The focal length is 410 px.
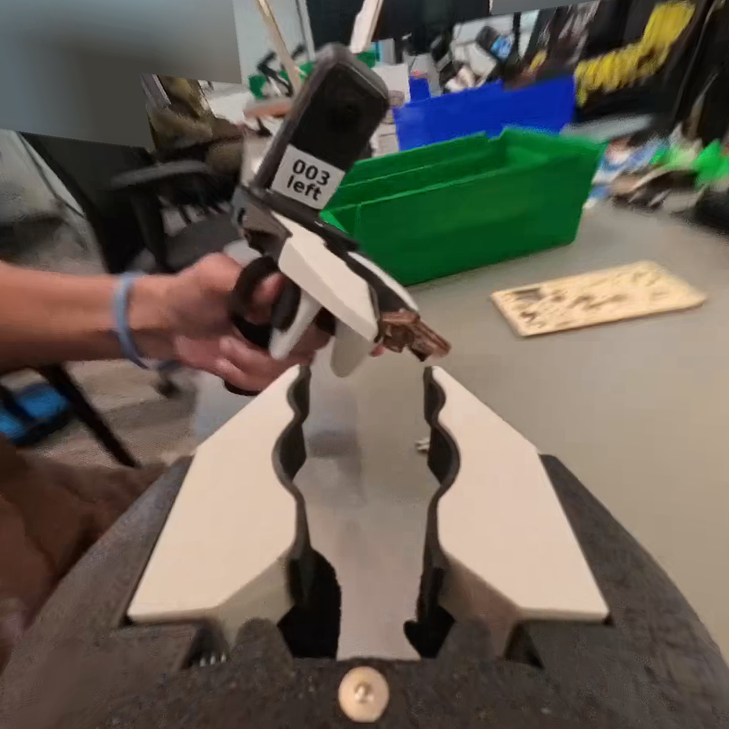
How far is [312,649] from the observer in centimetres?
18.4

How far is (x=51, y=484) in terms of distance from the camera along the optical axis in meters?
0.320

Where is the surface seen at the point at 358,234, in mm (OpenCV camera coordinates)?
(-5, -129, 440)

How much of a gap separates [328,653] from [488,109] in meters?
0.864

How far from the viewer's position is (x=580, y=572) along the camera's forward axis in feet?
0.208

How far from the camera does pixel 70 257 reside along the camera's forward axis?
3385 millimetres

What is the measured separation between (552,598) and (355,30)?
2603 millimetres

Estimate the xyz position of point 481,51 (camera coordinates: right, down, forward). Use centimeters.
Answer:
(28.5, -73.6, 107.8)

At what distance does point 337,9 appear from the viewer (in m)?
3.188

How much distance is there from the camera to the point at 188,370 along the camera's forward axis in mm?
1675

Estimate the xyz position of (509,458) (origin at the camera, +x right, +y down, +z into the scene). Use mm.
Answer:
(33, 22, 89)

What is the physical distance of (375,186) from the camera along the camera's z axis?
614 mm

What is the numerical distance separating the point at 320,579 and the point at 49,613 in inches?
6.96

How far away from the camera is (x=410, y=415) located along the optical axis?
31.4 centimetres

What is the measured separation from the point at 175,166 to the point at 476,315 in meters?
0.869

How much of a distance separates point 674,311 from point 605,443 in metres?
0.191

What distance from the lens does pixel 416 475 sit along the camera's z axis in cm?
26.5
